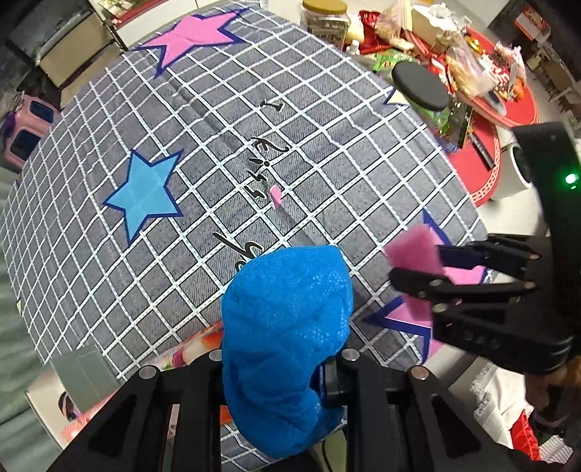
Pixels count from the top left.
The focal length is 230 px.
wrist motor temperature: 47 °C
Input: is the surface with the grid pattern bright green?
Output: No, it's grey.
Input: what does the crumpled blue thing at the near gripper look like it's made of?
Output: It looks like soft, wrinkled fabric.
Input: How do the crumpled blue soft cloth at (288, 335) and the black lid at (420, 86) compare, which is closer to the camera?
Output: I'd say the crumpled blue soft cloth.
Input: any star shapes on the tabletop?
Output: Yes, there are several colored stars on it.
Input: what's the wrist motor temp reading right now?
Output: 47 °C
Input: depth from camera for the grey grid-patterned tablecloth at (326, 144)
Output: 26 centimeters.
